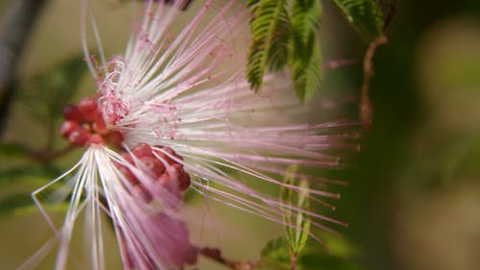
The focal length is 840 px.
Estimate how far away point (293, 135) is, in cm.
10.3
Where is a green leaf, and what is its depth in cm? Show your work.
Pixel: (296, 217)
Edges: (293, 166), (298, 254)
Size in pixels = √((298 − 293)² + (254 − 166)²) = 88 px
Real size ≈ 1.0 cm
Depth = focal length × real size ÷ size in pixels = 840 × 1.0 ÷ 88 = 9.5 cm
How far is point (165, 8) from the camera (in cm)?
10.7
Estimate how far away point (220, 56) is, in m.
0.101
